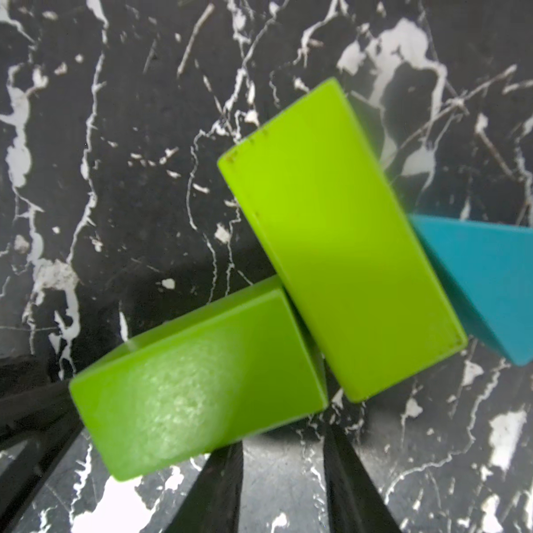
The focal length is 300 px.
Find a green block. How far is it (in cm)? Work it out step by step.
Location: (304, 176)
Opposite edges: (279, 275), (402, 210)
Apparent span = sqrt((402 - 279)**2 + (275 - 210)**2) = 139 px
Real span ~ 3.0 cm
Depth = focal length * real span / apparent span = 300 * 3.0 / 139 = 6.5 cm
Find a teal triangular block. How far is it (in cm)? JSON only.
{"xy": [529, 284], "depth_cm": 6.4}
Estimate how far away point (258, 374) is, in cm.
7.0
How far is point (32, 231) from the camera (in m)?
0.10
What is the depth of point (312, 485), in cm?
10.8
